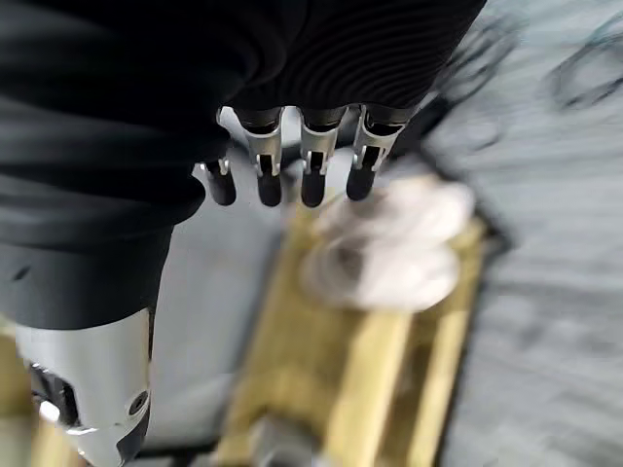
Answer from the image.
How far do you reckon pixel (428, 83) is from pixel (65, 297)?
a: 0.05 m b: 0.01 m c: 0.03 m d: 0.10 m
d: 0.10 m
Estimate the distance between the camera and pixel (418, 63).
a: 0.07 m b: 0.04 m
a: 0.07 m
Give me the range from the camera to pixel (102, 397).
a: 0.02 m b: 0.03 m c: 0.05 m d: 0.07 m
d: 0.07 m
How far from the camera would you say pixel (217, 147) is?
a: 0.12 m b: 0.06 m
b: 0.06 m
